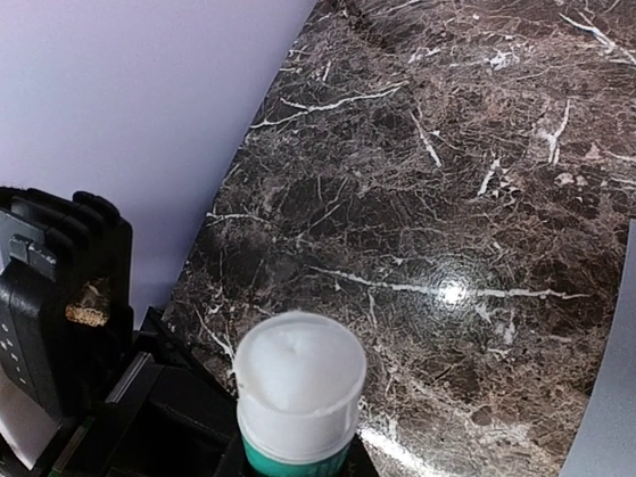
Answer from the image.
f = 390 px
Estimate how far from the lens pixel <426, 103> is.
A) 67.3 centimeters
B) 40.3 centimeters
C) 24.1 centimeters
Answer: B) 40.3 centimeters
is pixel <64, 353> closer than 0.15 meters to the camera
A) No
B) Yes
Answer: B) Yes
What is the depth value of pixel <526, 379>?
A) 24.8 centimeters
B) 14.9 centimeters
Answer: A) 24.8 centimeters
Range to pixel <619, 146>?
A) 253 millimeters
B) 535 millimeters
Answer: A) 253 millimeters
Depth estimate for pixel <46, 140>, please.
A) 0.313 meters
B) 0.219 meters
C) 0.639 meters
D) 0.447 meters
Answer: D) 0.447 meters
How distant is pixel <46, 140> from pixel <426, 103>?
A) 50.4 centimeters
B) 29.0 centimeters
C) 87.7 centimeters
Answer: A) 50.4 centimeters
